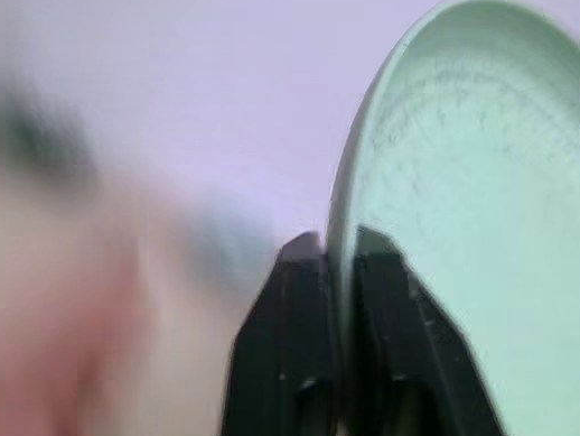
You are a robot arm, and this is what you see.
The spot at [242, 373] — depth?
It's about 6.2 centimeters away.

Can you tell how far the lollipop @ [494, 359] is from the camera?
I can't spot any lollipop.

Distance of the spot at [331, 420] from the lens?
The camera is 6.2 centimeters from the spot at [331, 420].

If you stretched a string from the spot at [412, 215] straight to the pale mint-green round plastic plate @ [493, 229], how long would it be?
Approximately 3.5 centimeters.

